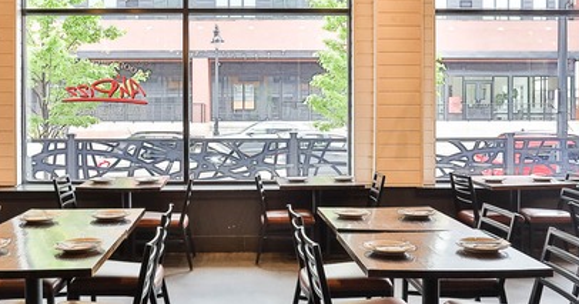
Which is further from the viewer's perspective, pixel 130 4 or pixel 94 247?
pixel 130 4

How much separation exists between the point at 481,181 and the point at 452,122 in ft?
3.26

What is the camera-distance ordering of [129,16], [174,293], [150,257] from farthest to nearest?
[129,16]
[174,293]
[150,257]

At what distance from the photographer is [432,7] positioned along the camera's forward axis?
21.4 feet

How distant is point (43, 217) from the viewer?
3768 mm

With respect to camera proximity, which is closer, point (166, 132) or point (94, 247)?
point (94, 247)

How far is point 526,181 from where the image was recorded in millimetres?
6125

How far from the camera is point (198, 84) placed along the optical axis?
21.1ft

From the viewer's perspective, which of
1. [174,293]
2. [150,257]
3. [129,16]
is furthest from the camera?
[129,16]

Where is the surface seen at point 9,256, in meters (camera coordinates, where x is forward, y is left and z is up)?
(2.81, 1.40, -0.52)

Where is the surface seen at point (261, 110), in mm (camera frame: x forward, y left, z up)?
(6594, 331, 475)

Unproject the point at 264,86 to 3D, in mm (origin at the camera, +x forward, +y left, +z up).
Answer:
(6547, 296, 747)

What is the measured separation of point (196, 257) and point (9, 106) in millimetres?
2623

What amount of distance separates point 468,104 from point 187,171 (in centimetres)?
331

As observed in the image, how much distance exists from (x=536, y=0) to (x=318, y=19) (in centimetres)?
253

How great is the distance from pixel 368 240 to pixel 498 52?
14.3 feet

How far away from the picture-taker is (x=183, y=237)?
18.4 feet

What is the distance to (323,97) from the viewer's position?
21.7 ft

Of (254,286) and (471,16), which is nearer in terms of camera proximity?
(254,286)

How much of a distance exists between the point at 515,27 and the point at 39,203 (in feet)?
18.7

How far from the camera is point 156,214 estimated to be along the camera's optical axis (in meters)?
5.76

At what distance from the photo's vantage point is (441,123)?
266 inches

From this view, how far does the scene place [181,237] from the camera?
228 inches
